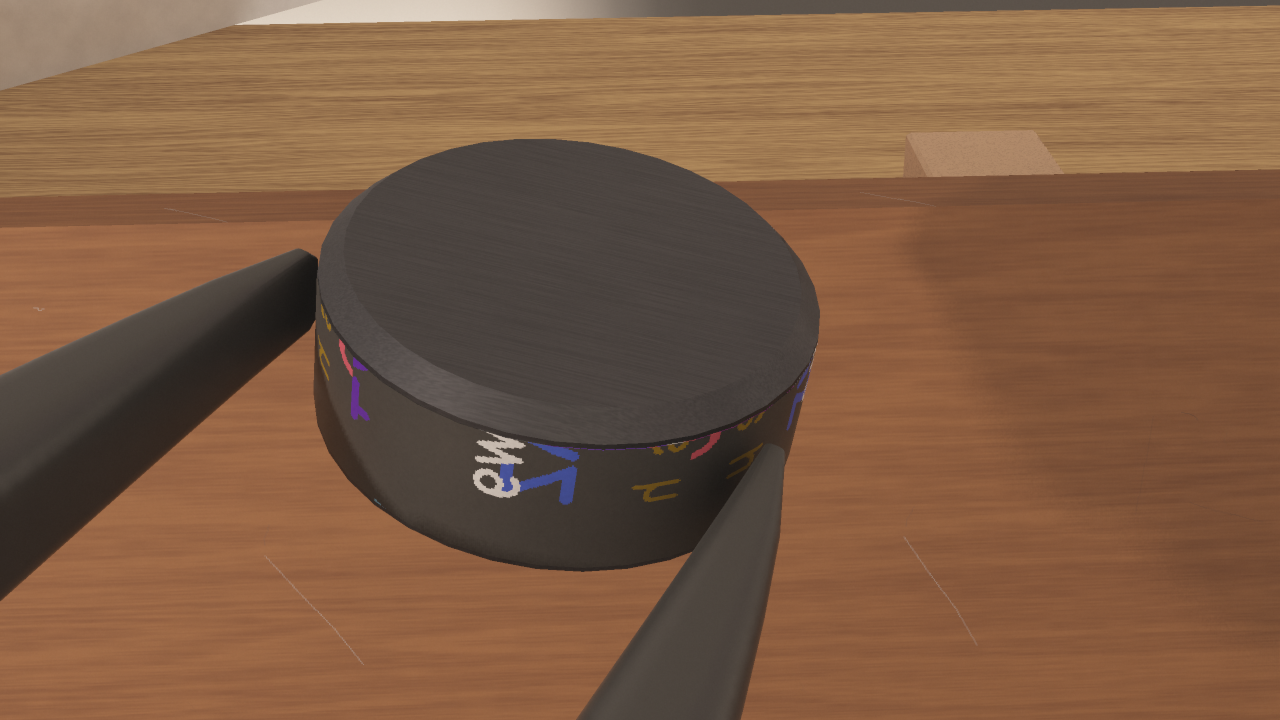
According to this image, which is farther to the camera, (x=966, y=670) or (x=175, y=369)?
(x=966, y=670)

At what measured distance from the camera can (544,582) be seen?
493 millimetres

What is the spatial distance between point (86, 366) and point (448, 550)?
0.771 ft

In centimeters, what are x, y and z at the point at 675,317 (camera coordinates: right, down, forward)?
(0.6, -0.7, 28.1)

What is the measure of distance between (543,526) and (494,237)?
0.173ft

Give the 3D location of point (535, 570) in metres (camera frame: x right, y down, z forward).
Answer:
(-0.030, 0.060, 0.491)

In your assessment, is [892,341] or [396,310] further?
[892,341]

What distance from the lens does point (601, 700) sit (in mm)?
223

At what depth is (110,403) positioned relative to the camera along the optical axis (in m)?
0.26

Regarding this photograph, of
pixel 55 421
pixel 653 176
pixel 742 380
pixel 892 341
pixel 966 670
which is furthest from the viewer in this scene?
pixel 966 670

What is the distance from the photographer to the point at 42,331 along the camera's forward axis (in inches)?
17.68

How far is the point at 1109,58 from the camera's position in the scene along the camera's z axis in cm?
394.8

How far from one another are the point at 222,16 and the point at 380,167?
104.5 cm

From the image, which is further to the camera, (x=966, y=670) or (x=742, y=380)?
(x=966, y=670)

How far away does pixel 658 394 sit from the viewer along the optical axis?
26.4 cm

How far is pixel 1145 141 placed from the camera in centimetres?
348.2

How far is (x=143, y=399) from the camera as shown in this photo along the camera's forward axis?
26.3cm

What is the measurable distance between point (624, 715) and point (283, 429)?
0.27m

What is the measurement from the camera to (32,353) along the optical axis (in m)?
0.45

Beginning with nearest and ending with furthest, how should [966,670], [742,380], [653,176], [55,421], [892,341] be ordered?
[55,421]
[742,380]
[653,176]
[892,341]
[966,670]

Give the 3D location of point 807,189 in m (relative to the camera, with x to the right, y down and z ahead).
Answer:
(0.044, -0.045, 0.454)

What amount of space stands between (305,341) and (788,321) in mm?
203

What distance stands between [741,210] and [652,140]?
10.567 ft
